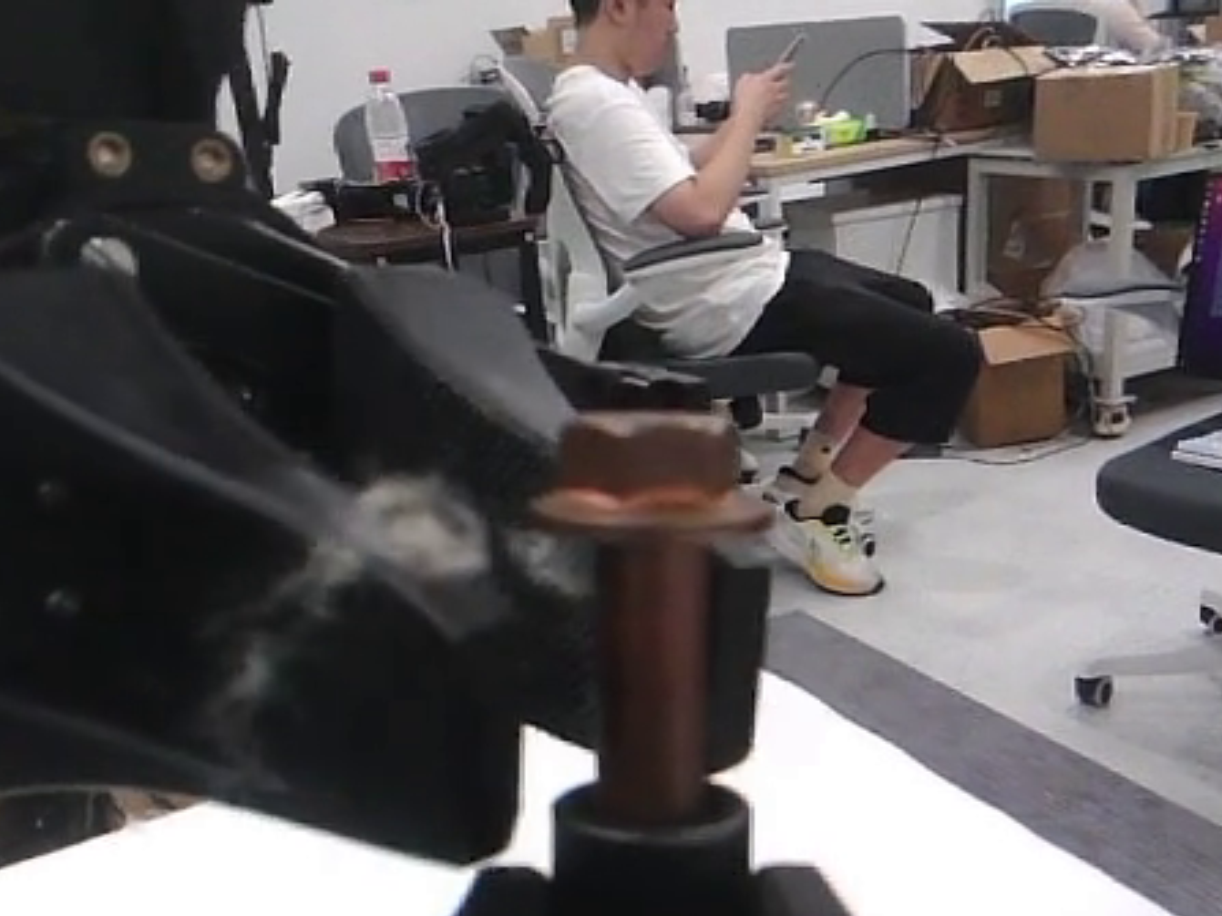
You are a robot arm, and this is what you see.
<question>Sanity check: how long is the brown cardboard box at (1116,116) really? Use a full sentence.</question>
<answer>The length of the brown cardboard box at (1116,116) is about 1.1 feet.</answer>
